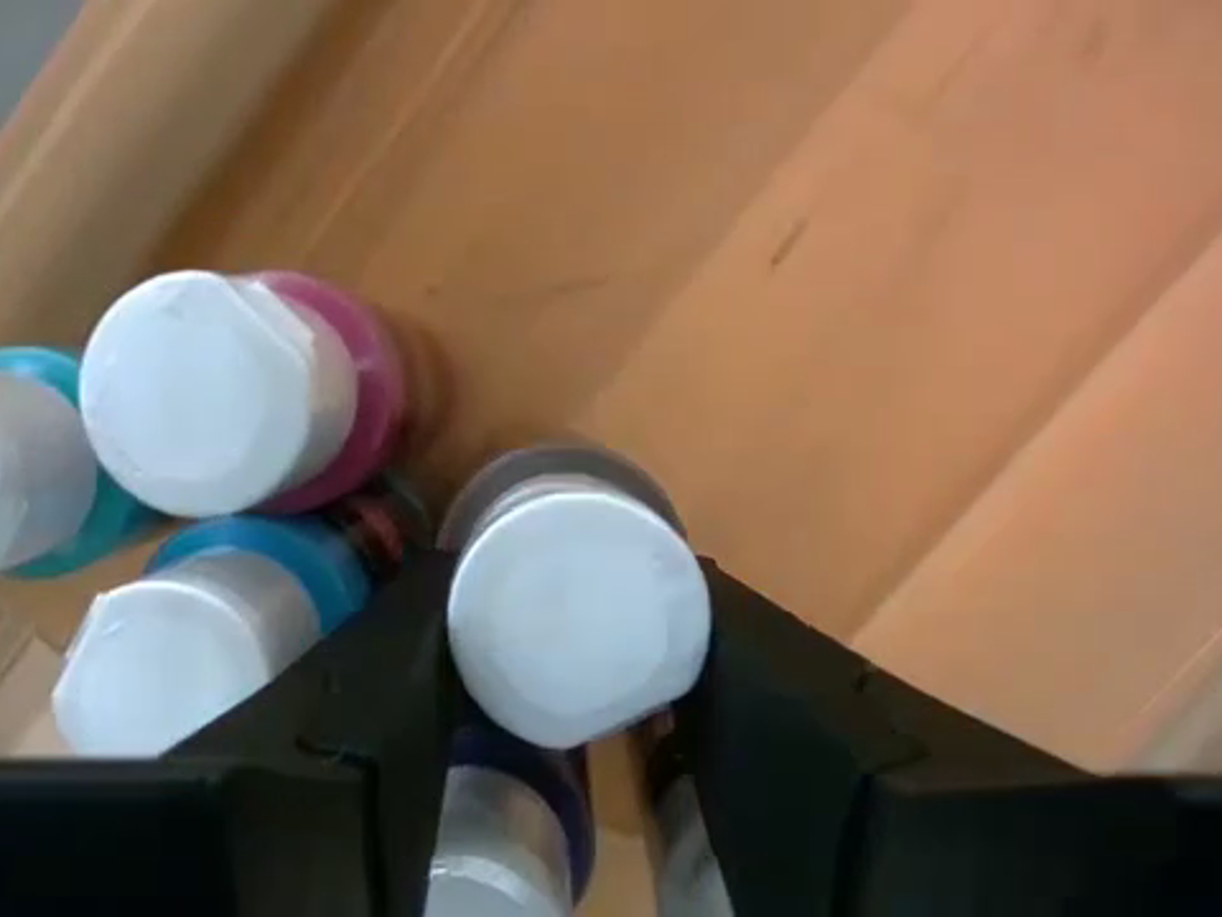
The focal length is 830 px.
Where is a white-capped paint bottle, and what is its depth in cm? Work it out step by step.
Position in the image: (576, 612)
Edge pixels: (448, 637), (687, 542)
Size in the image = sqrt((687 - 448)^2 + (637 - 542)^2) = 257 px
Actual size: about 2.6 cm
Depth = focal length * actual size / size in the image = 830 * 2.6 / 257 = 8.4 cm
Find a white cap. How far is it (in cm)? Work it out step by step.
Position in the image: (220, 396)
Edge pixels: (92, 443), (332, 331)
Size in the image = sqrt((332 - 92)^2 + (443 - 331)^2) = 265 px
Actual size: about 2.8 cm
Depth = focal length * actual size / size in the image = 830 * 2.8 / 265 = 8.8 cm
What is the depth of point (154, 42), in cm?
13.8
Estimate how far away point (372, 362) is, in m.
0.103
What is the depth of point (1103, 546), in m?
0.173
